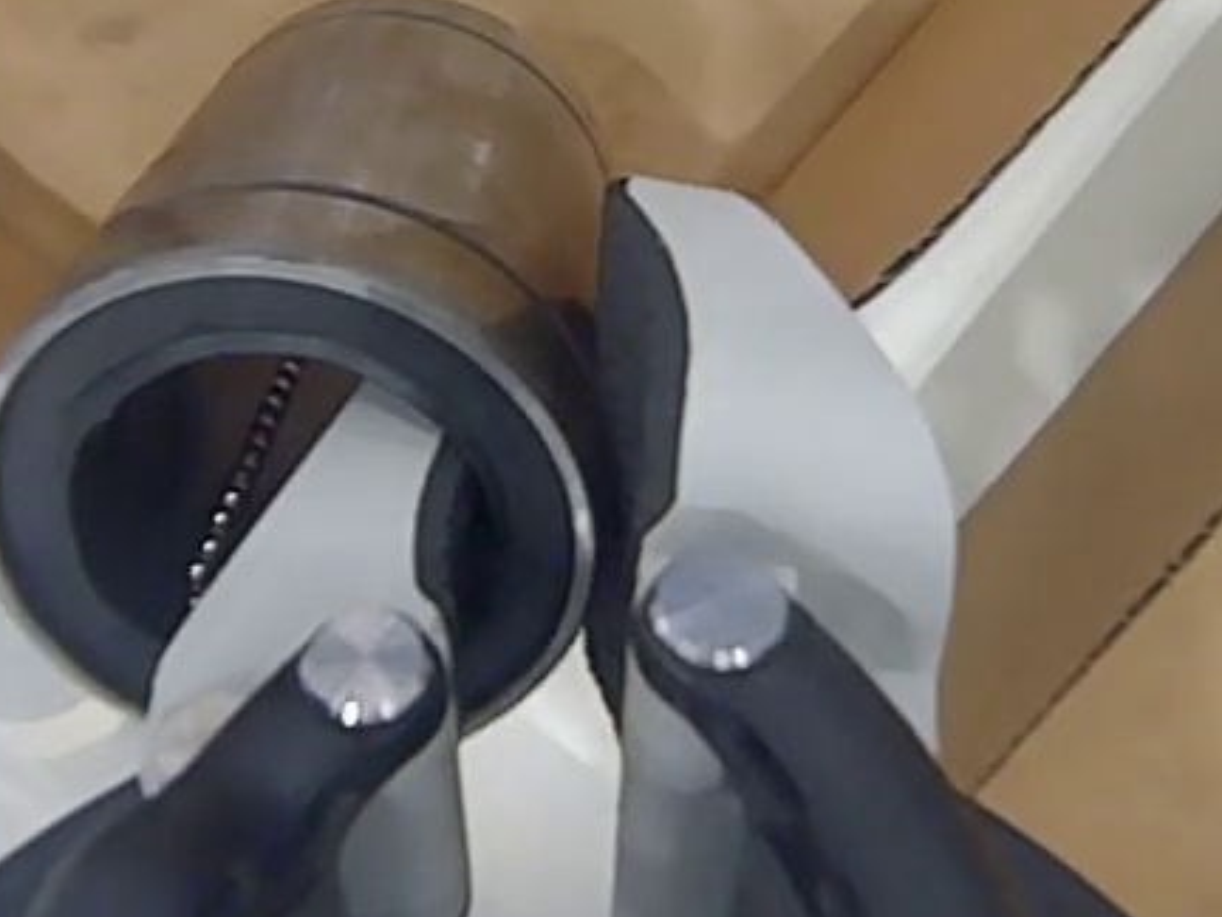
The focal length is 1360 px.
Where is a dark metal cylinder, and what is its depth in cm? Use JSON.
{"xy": [380, 202], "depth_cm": 11.0}
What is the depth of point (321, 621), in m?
0.092
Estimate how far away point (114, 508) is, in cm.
11.6
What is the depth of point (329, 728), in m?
0.083
